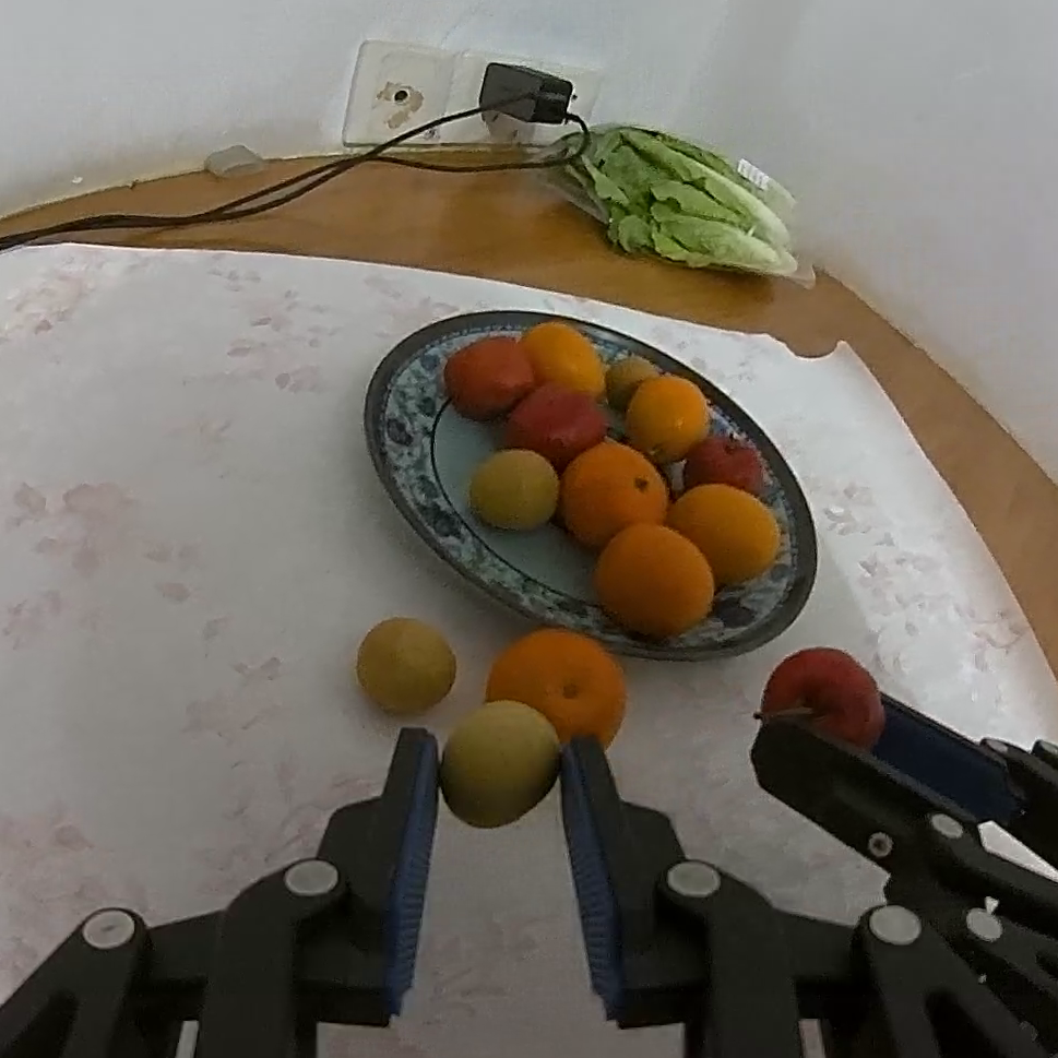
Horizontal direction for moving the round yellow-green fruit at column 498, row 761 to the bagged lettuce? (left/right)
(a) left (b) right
b
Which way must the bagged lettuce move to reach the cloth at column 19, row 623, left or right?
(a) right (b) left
b
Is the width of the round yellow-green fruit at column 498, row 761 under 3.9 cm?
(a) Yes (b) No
a
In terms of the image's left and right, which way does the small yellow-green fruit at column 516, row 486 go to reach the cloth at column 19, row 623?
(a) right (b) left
b
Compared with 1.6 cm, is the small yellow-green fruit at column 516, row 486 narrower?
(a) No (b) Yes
a
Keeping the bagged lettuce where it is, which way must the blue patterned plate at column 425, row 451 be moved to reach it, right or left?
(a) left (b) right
b
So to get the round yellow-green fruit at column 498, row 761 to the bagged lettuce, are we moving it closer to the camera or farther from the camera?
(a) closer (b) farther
b
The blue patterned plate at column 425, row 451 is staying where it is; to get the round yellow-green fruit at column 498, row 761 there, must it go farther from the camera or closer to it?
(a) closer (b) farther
b
